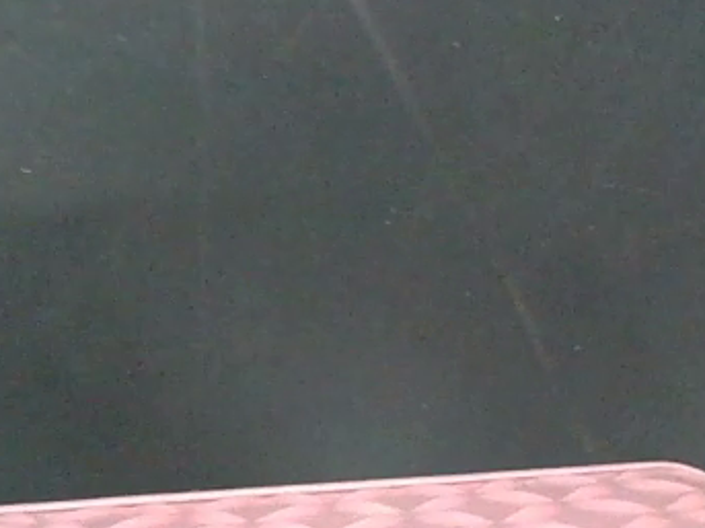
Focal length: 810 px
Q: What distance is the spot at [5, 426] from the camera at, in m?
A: I'd say 0.108 m.
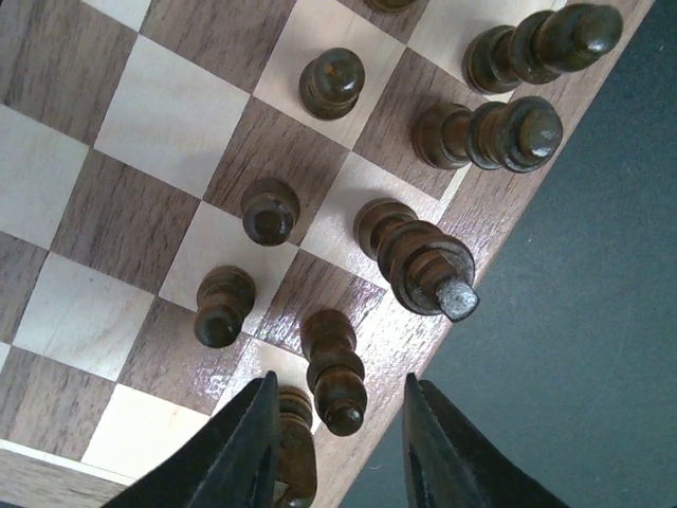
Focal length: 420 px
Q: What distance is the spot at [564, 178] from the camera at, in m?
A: I'd say 0.149 m.
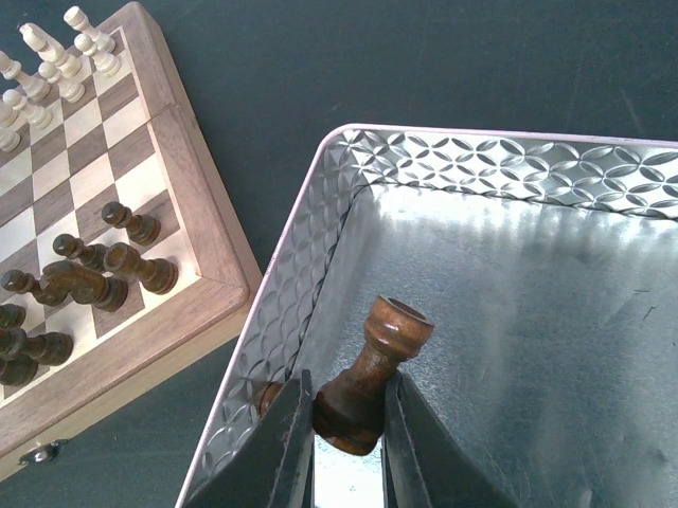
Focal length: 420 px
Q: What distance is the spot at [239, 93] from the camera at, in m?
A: I'd say 0.271 m.
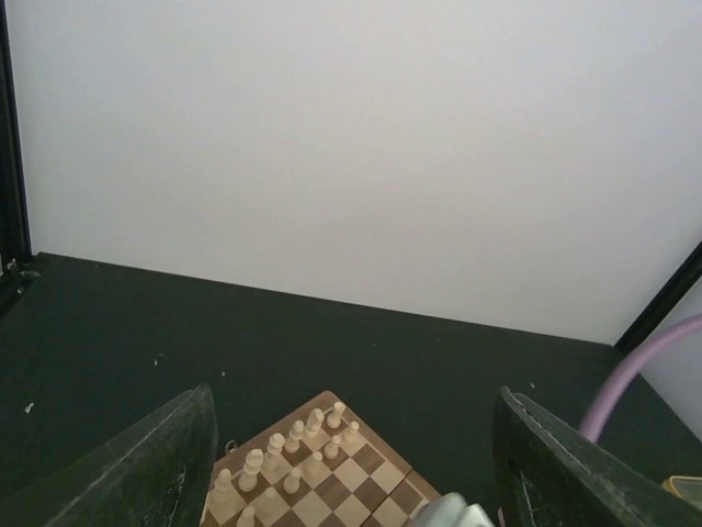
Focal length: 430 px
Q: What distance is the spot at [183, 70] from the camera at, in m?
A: I'd say 0.556 m.
